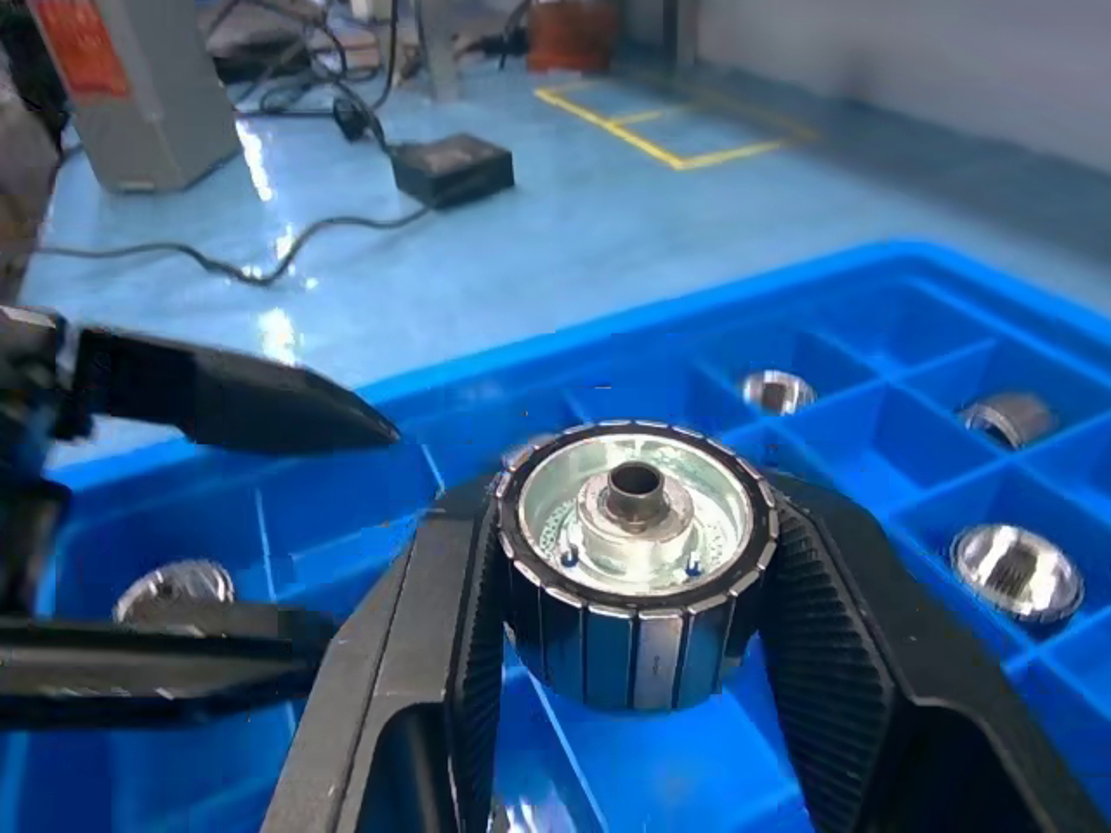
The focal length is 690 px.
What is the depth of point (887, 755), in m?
0.061
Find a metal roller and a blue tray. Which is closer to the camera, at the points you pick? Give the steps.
Metal roller: at (637, 530), depth ≈ 8.1 cm
Blue tray: at (880, 372), depth ≈ 25.5 cm
Compare the depths: 8.1 < 25.5
Answer: metal roller
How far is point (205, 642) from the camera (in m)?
0.119
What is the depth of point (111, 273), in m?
0.474
